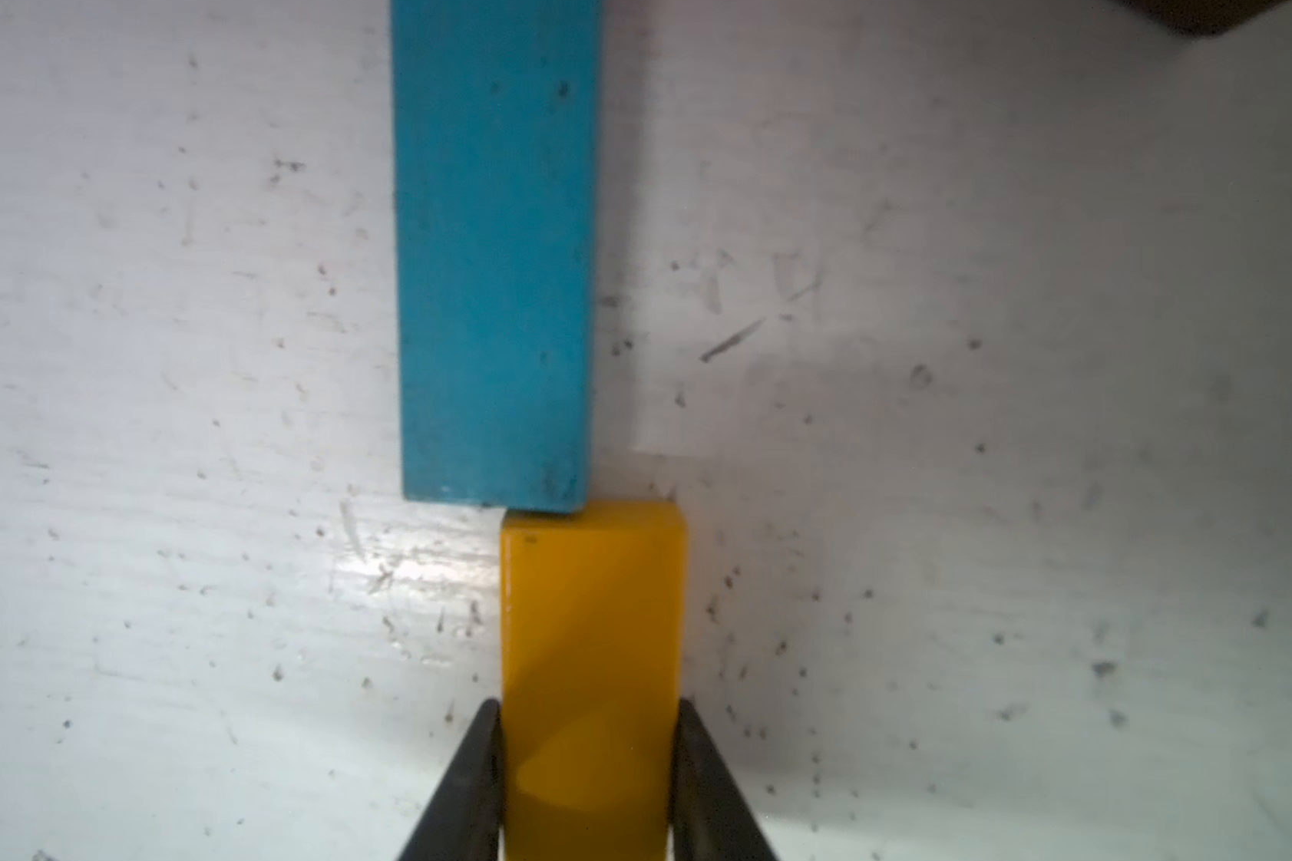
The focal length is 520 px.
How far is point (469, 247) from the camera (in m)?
0.076
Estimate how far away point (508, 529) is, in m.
0.080
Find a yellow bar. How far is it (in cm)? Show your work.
Pixel: (597, 565)
Endpoints: (503, 699), (677, 699)
Size in the image = 677 - 503 = 174 px
Actual size ~ 2.8 cm
Depth = focal length * actual size / size in the image = 520 * 2.8 / 174 = 8.4 cm
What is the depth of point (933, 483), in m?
0.089
